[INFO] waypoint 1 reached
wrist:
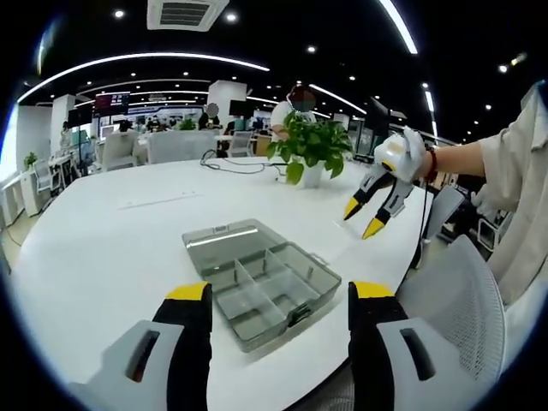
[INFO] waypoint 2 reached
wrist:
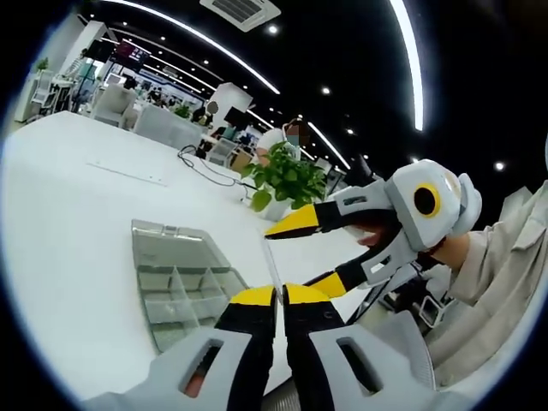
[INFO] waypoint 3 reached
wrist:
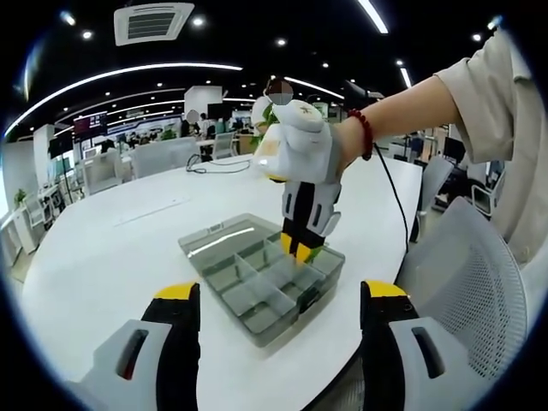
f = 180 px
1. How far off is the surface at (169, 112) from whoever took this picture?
approx. 190.7 inches
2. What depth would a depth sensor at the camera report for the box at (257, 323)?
approx. 7.3 inches
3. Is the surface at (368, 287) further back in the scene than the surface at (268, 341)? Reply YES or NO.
NO
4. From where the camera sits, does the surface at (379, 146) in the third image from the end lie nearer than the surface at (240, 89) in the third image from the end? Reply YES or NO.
YES
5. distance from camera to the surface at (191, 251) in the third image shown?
approx. 10.5 inches
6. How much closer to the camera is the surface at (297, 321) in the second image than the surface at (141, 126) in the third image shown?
170.3 inches
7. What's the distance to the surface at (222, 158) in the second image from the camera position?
approx. 120.0 inches
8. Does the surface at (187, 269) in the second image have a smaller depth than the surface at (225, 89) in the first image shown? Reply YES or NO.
YES
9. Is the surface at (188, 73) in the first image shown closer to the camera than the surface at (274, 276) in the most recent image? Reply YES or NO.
NO
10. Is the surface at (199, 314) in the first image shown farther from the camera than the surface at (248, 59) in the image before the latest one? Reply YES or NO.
NO
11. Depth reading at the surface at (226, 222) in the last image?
approx. 13.9 inches
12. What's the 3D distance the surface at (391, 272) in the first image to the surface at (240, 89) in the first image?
approx. 244.3 inches
